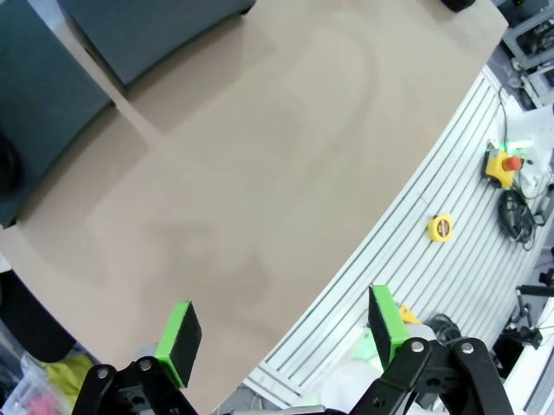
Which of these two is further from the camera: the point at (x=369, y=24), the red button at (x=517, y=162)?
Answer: The red button at (x=517, y=162) is farther.
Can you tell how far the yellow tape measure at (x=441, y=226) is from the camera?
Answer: The depth is 637 mm.
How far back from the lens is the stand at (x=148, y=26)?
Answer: About 326 mm from the camera.
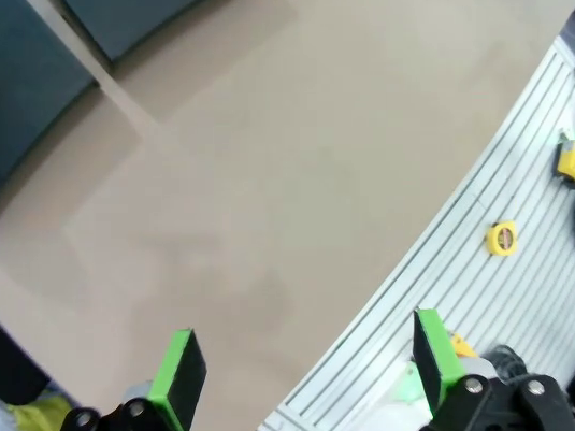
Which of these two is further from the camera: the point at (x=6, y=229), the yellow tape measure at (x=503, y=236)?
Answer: The yellow tape measure at (x=503, y=236) is farther.
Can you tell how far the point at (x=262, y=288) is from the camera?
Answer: The depth is 416 mm.
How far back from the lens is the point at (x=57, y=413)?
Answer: About 1032 mm from the camera.
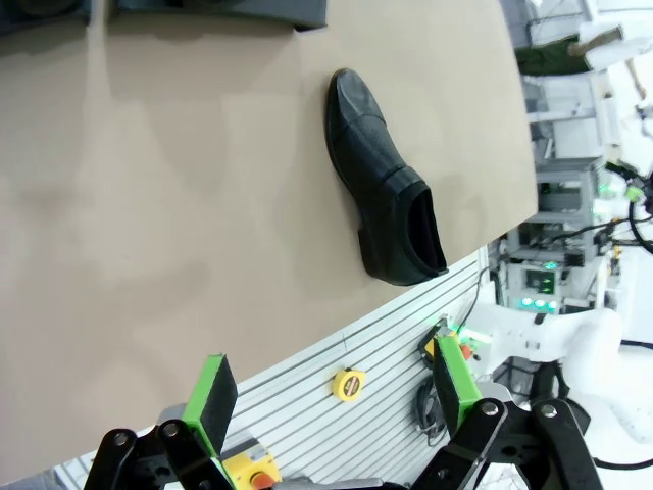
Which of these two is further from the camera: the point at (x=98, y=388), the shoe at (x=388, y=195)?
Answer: The shoe at (x=388, y=195) is farther.
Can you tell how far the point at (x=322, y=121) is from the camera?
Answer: The depth is 426 mm.
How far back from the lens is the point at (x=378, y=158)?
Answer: About 408 mm from the camera.
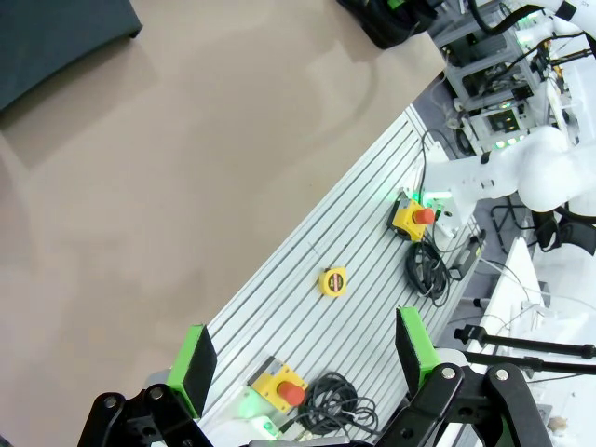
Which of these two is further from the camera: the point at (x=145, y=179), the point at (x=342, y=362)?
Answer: The point at (x=342, y=362) is farther.
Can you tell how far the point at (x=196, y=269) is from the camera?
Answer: The depth is 428 mm.
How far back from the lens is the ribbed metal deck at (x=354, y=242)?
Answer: About 756 mm from the camera.
